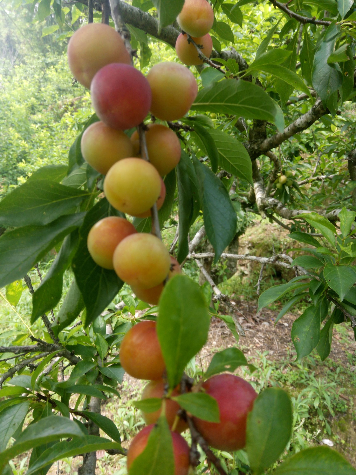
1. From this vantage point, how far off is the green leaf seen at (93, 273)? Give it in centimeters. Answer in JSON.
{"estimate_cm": 23}
